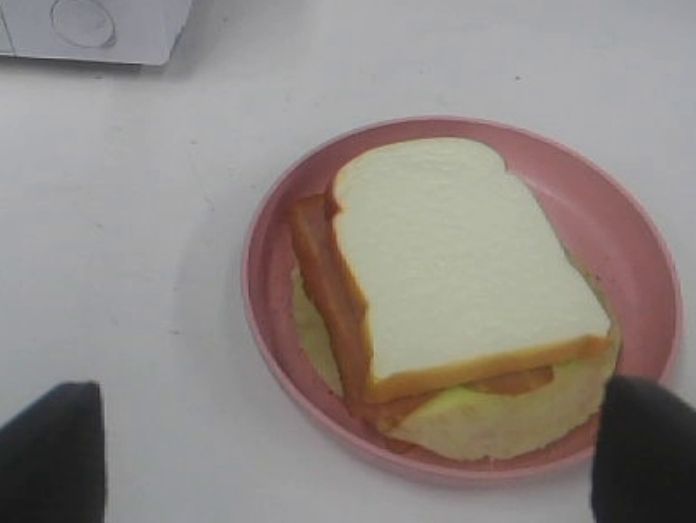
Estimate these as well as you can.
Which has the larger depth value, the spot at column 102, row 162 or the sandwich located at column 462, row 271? That's the spot at column 102, row 162.
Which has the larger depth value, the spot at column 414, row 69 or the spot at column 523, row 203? That's the spot at column 414, row 69.
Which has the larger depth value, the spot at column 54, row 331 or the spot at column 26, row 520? That's the spot at column 54, row 331.
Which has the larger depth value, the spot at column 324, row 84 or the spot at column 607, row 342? That's the spot at column 324, row 84.
